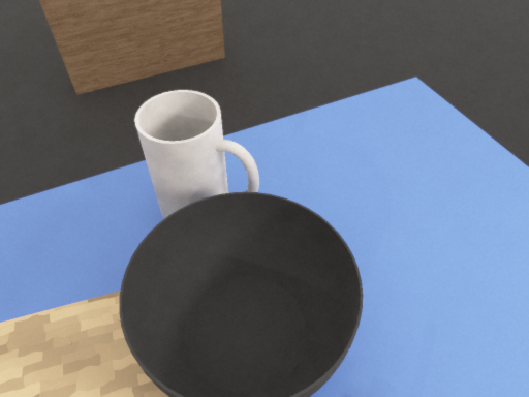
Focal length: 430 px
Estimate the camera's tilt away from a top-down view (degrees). about 41°
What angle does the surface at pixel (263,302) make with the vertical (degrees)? about 90°
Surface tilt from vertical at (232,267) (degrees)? about 43°
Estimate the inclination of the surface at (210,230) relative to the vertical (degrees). about 16°
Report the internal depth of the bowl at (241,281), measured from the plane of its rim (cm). about 7.6cm
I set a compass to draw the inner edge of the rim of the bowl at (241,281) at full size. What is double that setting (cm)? about 15.9cm
